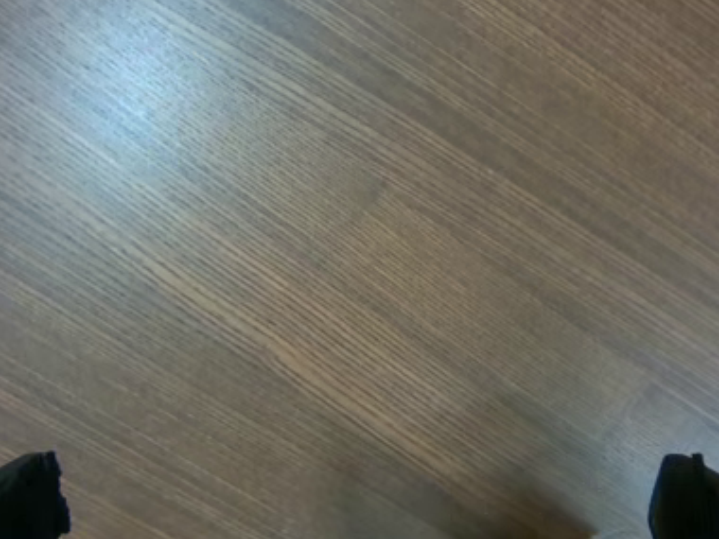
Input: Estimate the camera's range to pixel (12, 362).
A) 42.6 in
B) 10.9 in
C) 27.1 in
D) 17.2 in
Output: B) 10.9 in
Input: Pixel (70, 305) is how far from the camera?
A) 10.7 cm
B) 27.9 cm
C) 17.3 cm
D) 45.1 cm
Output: B) 27.9 cm
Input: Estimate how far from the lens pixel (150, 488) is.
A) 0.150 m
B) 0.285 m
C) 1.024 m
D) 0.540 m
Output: B) 0.285 m
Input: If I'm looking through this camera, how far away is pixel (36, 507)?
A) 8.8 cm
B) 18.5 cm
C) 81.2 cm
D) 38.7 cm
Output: A) 8.8 cm
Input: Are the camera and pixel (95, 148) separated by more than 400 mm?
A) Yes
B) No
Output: B) No
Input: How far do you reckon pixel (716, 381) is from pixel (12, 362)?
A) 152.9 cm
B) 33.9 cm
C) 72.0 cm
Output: B) 33.9 cm
